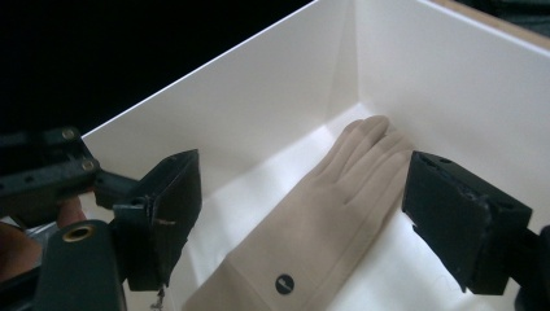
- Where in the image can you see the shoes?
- This photo doesn't show any shoes.
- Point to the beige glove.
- (x=324, y=214)
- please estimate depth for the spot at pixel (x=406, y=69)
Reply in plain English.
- The camera is 22.4 cm from the spot at pixel (x=406, y=69).
